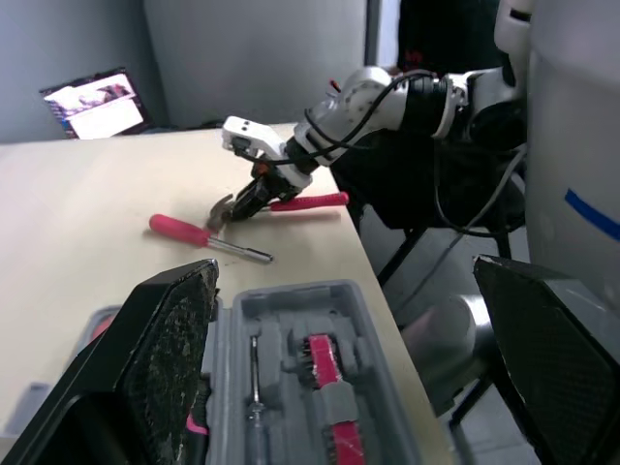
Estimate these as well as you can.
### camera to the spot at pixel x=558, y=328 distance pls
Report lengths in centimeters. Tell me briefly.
It's about 6.8 cm away.

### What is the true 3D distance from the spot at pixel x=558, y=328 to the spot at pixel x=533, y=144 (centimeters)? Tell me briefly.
Approximately 23.3 cm.

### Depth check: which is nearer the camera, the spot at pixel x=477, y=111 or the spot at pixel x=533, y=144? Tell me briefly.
The spot at pixel x=533, y=144.

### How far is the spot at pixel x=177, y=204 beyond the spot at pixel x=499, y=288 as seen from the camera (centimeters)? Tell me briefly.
The spot at pixel x=177, y=204 is 41.8 cm farther back.

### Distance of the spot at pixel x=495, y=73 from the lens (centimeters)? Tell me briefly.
Somewhere near 34.6 cm.

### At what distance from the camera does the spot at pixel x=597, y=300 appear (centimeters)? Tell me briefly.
Around 6.8 cm.

